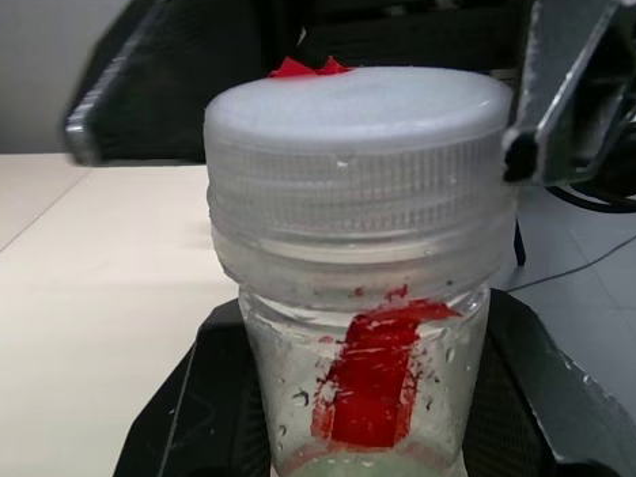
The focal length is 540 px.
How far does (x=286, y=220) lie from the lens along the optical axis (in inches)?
2.21

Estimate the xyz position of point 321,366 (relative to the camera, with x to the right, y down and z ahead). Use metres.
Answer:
(0.000, 0.015, 0.062)

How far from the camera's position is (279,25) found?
0.359 ft

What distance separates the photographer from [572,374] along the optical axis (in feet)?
0.205

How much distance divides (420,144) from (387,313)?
0.72 inches

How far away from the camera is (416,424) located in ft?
0.218

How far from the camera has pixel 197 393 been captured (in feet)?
0.206

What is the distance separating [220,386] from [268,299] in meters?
0.012

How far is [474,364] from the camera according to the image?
0.224ft

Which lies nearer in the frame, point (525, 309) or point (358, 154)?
point (358, 154)

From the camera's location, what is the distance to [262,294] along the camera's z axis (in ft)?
0.203

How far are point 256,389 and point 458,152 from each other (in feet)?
0.123

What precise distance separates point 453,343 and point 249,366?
0.082 feet

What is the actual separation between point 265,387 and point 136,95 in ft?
0.134

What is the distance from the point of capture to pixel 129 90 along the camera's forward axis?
0.068 m

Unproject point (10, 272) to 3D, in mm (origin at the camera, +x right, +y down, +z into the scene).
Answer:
(-243, 27, 415)

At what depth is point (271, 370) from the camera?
0.066 m

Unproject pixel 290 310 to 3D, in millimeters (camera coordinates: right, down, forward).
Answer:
(-3, 8, 61)
